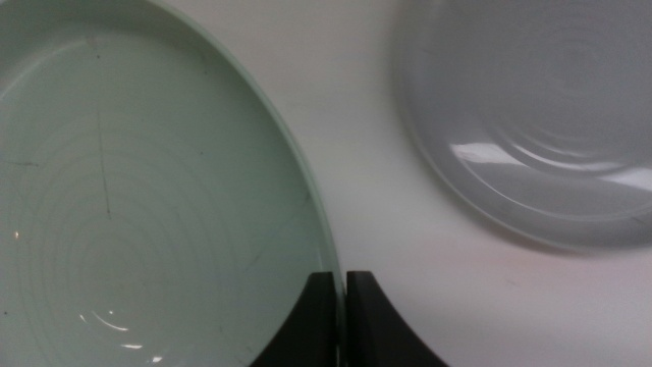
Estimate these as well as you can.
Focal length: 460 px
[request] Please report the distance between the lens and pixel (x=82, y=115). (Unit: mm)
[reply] 148
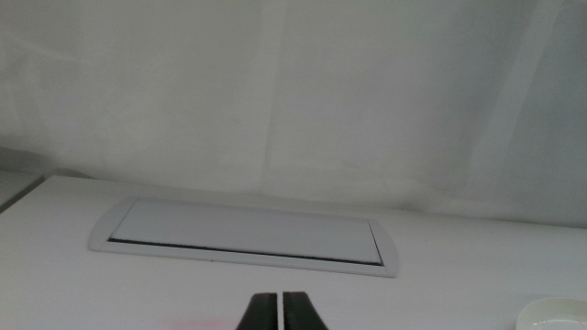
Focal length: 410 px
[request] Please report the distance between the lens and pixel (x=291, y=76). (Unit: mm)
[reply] 509
